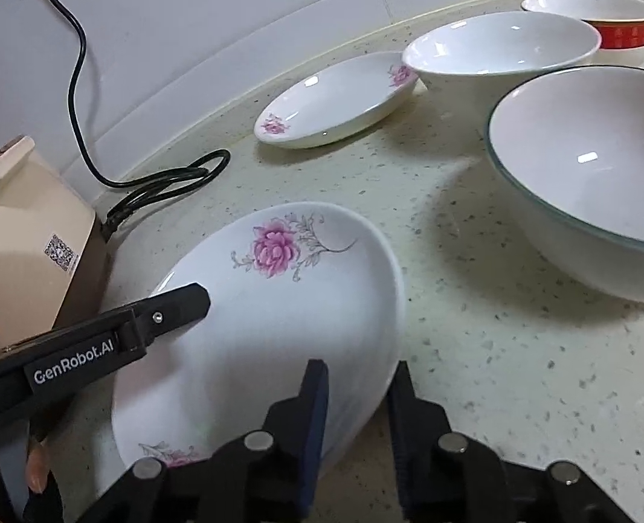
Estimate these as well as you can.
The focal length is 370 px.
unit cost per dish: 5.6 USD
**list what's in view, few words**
gripper, plates, bowls, black cable, beige object, countertop

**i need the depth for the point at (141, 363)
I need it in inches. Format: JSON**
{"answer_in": 6.4}

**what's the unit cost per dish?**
5.6 USD

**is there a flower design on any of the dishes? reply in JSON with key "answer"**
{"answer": "yes"}

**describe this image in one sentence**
A black gripper reaches toward a white floral plate on a speckled countertop, with more dishes, a black cable and a beige object around it.

